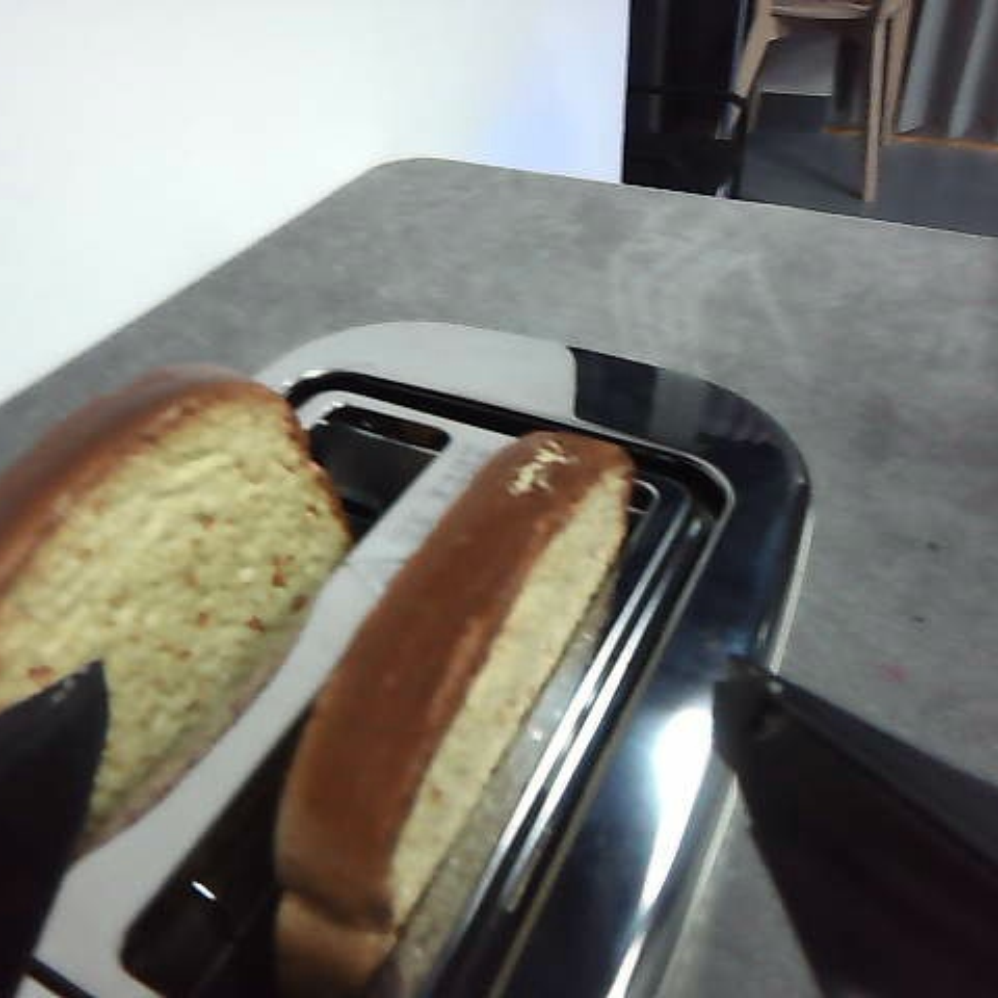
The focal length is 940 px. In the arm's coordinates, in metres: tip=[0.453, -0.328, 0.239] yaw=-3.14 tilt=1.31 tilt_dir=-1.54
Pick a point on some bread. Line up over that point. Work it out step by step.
Bread: pixel (452, 666)
Going straight down, the gripper lands at: (413, 690)
Offset right in the image ≈ 0.006 m
Offset up in the image ≈ 0.003 m
Image right, in the arm's axes = (cos(yaw), sin(yaw)) = (cos(-3.14), sin(-3.14)) = (-1.000, -0.002)
Image up, in the arm's axes = (-sin(yaw), cos(yaw)) = (0.002, -1.000)
Move = offset right × image right + offset up × image up = 0.006 × (-1.000, -0.002) + 0.003 × (0.002, -1.000) = (-0.006, -0.003) m
New position = tip + move = (0.453, -0.328) + (-0.006, -0.003) = (0.447, -0.331) m
Length of the move = √((-0.006)² + (-0.003)²) = 0.007 m
Lined up before the move (within 0.02 m)? 0.007 < 0.02, so yes
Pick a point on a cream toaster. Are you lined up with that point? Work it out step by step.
Cream toaster: pixel (712, 626)
Going straight down, the gripper lands at: (413, 690)
Offset right in the image ≈ 0.055 m
Offset up in the image ≈ 0.043 m
Image right, in the arm's axes = (cos(yaw), sin(yaw)) = (cos(-3.14), sin(-3.14)) = (-1.000, -0.002)
Image up, in the arm's axes = (-sin(yaw), cos(yaw)) = (0.002, -1.000)
Move = offset right × image right + offset up × image up = 0.055 × (-1.000, -0.002) + 0.043 × (0.002, -1.000) = (-0.055, -0.043) m
New position = tip + move = (0.453, -0.328) + (-0.055, -0.043) = (0.398, -0.371) m
Length of the move = √((-0.055)² + (-0.043)²) = 0.070 m
Lined up (within 0.02 m)? 0.070 ≥ 0.02, so no
